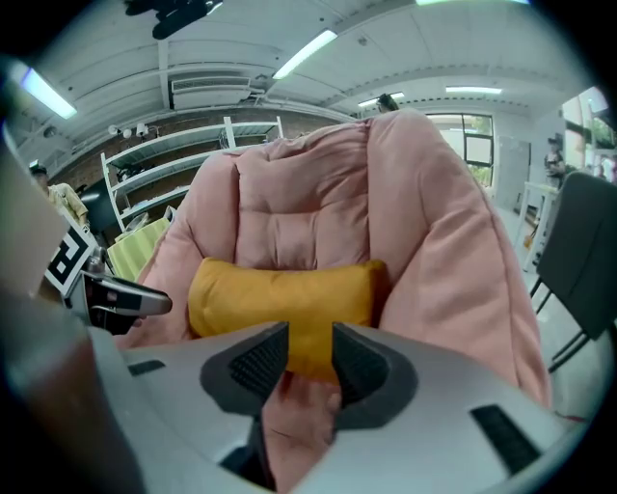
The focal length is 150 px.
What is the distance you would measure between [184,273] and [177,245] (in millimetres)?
72

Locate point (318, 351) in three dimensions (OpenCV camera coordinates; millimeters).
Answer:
(10, 126, 158)

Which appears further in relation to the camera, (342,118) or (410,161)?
(342,118)

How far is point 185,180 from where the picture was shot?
1.957 m

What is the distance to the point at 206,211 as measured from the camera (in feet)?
1.054

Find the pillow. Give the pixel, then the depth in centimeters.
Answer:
(279,293), 19.3 centimeters

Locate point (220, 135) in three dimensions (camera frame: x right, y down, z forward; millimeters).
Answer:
(-1588, -2008, 1951)

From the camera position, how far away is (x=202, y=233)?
1.039 ft

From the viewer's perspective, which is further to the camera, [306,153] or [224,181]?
[224,181]

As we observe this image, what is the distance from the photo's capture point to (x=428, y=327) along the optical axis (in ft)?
0.329

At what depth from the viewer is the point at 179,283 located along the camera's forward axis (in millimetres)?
249

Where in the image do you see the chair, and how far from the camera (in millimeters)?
[433,233], 141 millimeters

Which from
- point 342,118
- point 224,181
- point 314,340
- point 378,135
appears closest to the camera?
point 314,340

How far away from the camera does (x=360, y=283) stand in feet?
0.606

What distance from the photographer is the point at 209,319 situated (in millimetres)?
198

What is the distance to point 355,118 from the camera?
12.111 feet

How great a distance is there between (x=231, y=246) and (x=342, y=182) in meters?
0.315

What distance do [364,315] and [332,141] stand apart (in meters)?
0.340

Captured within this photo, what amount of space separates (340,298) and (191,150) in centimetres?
324.5
